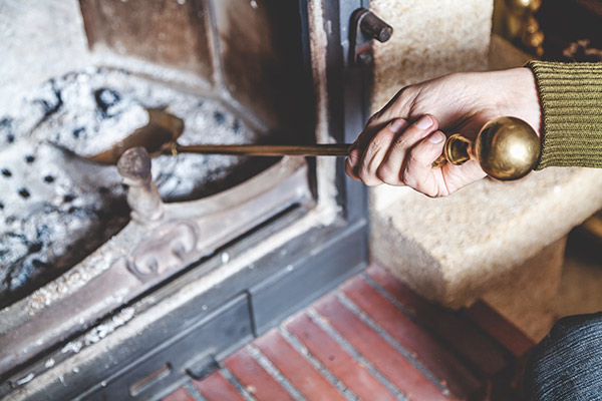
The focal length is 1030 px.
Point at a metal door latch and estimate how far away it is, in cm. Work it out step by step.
Location: (366, 35)
Opposite edges: (359, 65), (371, 11)
Apparent span = √((371 − 359)² + (65 − 11)²) = 55 px
Actual span ≈ 5.5 cm
Distance = focal length × actual span / apparent span = 1030 × 5.5 / 55 = 103.0 cm
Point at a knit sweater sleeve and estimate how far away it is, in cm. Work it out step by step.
Location: (570, 113)
Opposite edges: (566, 63), (575, 165)
Apparent span = √((575 − 566)² + (165 − 63)²) = 102 px
Actual span ≈ 9.5 cm
Distance = focal length × actual span / apparent span = 1030 × 9.5 / 102 = 95.9 cm
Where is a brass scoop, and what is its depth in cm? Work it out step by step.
Location: (489, 145)
Opposite edges: (87, 157), (537, 149)
Apparent span = √((537 − 87)² + (157 − 149)²) = 450 px
Actual span ≈ 34.4 cm
Distance = focal length × actual span / apparent span = 1030 × 34.4 / 450 = 78.7 cm
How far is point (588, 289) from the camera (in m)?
1.44
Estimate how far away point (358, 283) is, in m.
1.27
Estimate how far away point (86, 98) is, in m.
1.32
